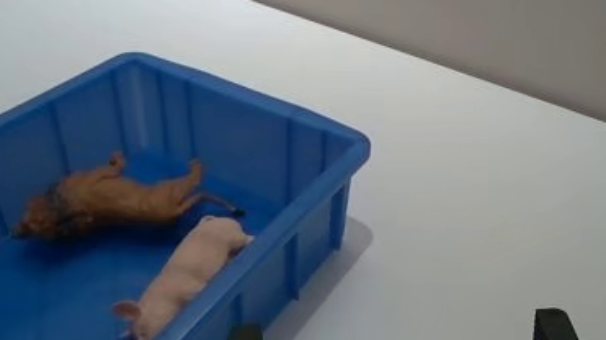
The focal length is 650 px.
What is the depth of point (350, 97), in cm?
53.5
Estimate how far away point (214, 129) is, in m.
0.406
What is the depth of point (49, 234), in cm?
34.7
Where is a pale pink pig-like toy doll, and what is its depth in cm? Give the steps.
Pixel: (214, 239)
Edge pixels: (129, 326), (234, 221)
Size in pixels = sqrt((234 - 129)^2 + (326 - 221)^2) = 148 px
Physical size: about 7.9 cm
Distance = focal length * physical size / size in pixels = 650 * 7.9 / 148 = 34.7 cm
